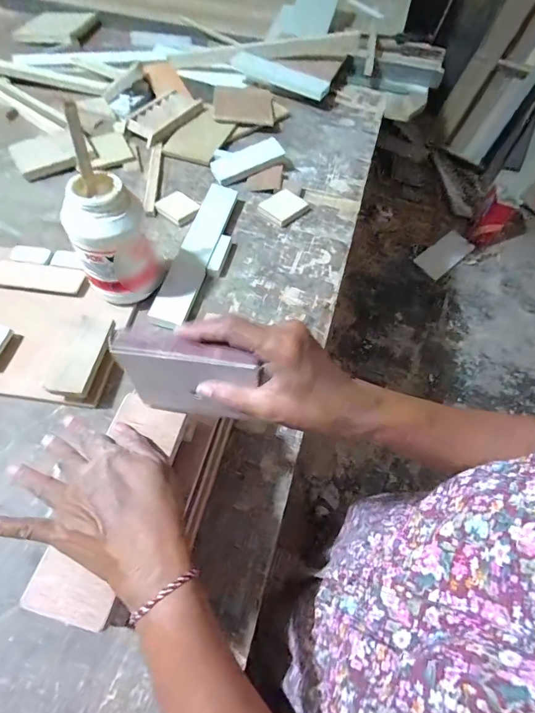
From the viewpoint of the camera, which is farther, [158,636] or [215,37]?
[215,37]

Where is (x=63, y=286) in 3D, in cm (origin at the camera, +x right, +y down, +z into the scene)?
(-30.4, -10.4, 56.5)

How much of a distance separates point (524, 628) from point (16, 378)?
21.89 inches

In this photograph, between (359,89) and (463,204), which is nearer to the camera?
(359,89)

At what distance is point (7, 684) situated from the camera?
13.41 inches

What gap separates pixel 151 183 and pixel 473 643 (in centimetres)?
78.3

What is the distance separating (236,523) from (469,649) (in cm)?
26.6

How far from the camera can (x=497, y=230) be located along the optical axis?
7.578 ft

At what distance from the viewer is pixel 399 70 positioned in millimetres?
1124

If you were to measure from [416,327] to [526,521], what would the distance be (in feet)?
5.541

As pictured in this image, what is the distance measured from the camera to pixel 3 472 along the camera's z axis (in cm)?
43.2

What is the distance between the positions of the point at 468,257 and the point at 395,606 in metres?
2.226

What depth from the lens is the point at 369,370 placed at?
1.596m

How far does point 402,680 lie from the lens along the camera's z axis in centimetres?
19.9

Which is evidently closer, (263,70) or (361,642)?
(361,642)

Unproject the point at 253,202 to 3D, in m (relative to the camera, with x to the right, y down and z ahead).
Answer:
(-0.027, -0.299, 0.733)

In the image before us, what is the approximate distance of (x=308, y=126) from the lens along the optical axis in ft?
3.111

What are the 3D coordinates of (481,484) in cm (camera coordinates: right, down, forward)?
(14.8, 8.8, 26.1)

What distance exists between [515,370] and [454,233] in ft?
3.090

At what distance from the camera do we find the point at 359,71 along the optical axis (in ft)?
3.546

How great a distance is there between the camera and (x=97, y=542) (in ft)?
0.790

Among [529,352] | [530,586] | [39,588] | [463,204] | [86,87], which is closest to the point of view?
[530,586]

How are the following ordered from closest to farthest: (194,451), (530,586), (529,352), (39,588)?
(530,586)
(39,588)
(194,451)
(529,352)
